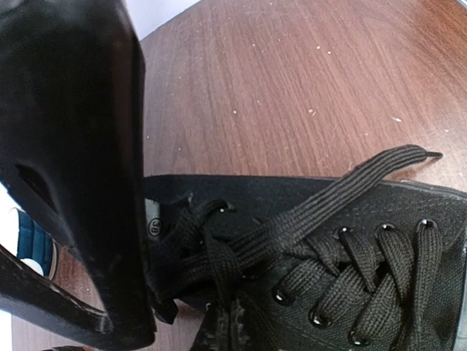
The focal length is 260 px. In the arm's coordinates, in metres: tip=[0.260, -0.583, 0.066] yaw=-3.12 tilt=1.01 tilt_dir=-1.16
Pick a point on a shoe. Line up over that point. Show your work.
Shoe: at (349, 262)
Spot straight below the gripper: (229, 308)
Gap right in the picture ≈ 0.046 m
Gap up in the picture ≈ 0.014 m
Picture right, in the arm's axes = (cos(yaw), sin(yaw)) = (cos(-3.12), sin(-3.12)) = (-1.000, -0.022)
Picture up, in the arm's axes = (-sin(yaw), cos(yaw)) = (0.022, -1.000)
Move = gap right · picture right + gap up · picture up = 0.046 · (-1.000, -0.022) + 0.014 · (0.022, -1.000) = (-0.046, -0.015) m
Goal = tip + move = (0.260, -0.583) + (-0.046, -0.015) = (0.214, -0.598) m
Length of the move = √((-0.046)² + (-0.015)²) = 0.048 m
Lined up before moving (within 0.02 m)? 0.048 ≥ 0.02, so no
